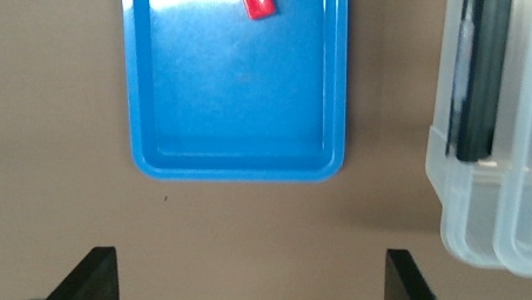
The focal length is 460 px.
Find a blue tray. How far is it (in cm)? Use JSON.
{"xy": [237, 98], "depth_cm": 57.7}
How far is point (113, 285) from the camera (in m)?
0.15
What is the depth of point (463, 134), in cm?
40.5
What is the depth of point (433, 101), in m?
0.57
